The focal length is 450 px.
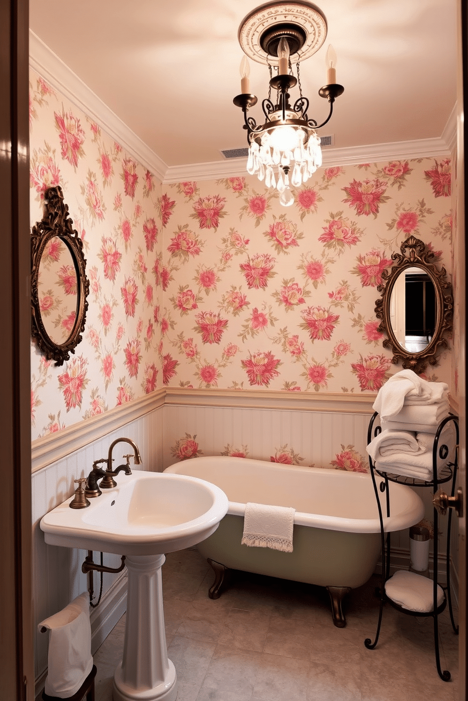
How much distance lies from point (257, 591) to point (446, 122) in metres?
2.81

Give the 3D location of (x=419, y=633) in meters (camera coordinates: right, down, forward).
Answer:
(0.93, 1.42, 2.25)

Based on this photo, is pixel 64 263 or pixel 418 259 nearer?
pixel 64 263

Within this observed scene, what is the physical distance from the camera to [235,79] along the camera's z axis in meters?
2.01

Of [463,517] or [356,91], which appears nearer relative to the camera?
[463,517]

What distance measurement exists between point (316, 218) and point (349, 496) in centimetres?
176

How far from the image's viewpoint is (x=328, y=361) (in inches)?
115

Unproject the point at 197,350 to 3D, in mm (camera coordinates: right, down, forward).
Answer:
(-257, -2, 3156)

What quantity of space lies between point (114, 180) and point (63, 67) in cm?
63

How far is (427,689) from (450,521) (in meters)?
0.70

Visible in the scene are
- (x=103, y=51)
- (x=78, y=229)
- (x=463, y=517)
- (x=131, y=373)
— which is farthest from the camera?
(x=131, y=373)

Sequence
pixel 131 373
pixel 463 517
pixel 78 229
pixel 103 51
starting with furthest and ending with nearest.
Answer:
pixel 131 373 → pixel 78 229 → pixel 103 51 → pixel 463 517

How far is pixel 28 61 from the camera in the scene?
2.31 ft

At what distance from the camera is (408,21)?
162 cm

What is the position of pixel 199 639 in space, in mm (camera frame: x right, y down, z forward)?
(-169, 1411, 2189)

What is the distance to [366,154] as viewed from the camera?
9.09ft

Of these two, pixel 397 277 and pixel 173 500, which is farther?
pixel 397 277

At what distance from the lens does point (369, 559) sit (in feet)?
7.45

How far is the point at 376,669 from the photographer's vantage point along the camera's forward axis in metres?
2.01

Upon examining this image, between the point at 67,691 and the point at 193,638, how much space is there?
71 centimetres

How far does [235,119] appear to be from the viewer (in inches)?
94.0

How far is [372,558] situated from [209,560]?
91 cm

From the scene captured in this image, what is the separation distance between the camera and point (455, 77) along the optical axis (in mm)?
2023
